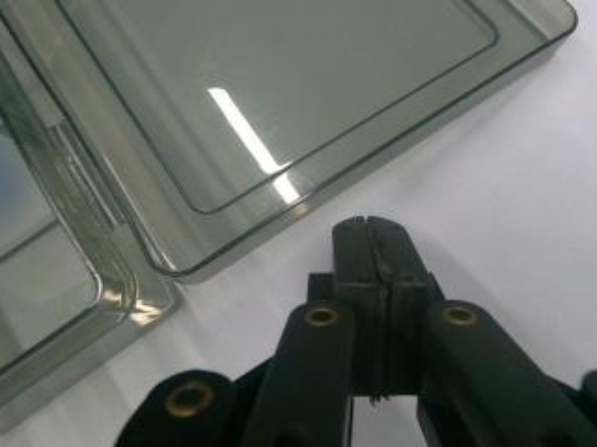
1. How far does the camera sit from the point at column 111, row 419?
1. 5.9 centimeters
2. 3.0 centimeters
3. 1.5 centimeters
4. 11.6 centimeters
4. 11.6 centimeters
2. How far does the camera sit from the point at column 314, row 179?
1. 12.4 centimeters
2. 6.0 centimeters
1. 12.4 centimeters
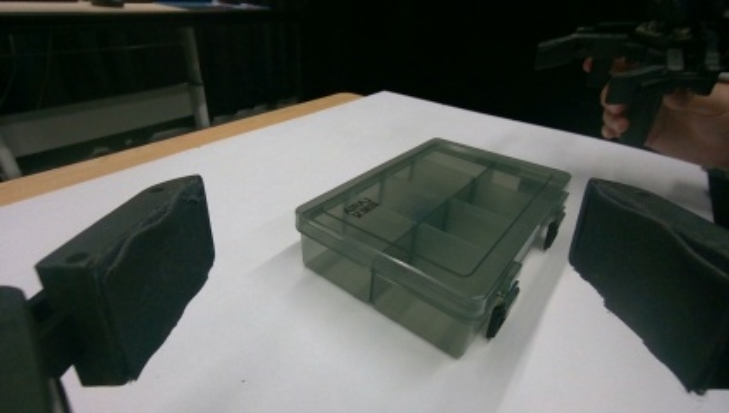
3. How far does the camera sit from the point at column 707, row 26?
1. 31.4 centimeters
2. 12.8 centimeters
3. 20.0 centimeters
1. 31.4 centimeters
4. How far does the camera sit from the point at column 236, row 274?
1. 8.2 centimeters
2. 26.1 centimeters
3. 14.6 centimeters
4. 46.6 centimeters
2. 26.1 centimeters
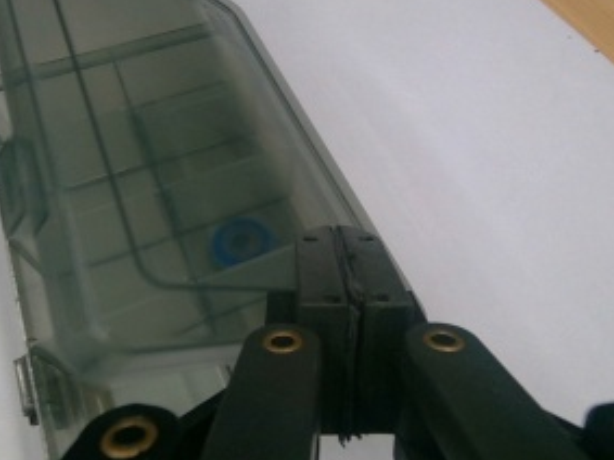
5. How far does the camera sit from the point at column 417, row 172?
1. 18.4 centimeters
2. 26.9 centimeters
2. 26.9 centimeters
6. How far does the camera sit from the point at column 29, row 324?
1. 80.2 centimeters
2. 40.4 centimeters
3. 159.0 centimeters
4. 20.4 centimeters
4. 20.4 centimeters
